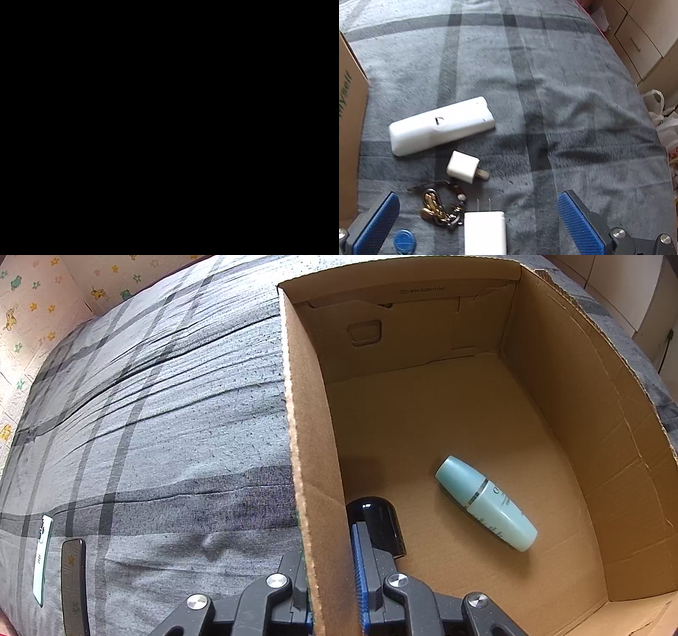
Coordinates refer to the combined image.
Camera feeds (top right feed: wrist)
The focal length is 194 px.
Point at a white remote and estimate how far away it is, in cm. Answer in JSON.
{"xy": [441, 130], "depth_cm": 22.9}
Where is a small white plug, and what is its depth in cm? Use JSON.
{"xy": [463, 165], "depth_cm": 20.4}
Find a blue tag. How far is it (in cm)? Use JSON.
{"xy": [404, 242], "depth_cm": 18.0}
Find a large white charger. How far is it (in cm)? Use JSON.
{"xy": [485, 236], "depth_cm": 17.3}
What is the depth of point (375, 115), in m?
0.25
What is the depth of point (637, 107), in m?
0.26
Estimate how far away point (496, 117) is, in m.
0.25
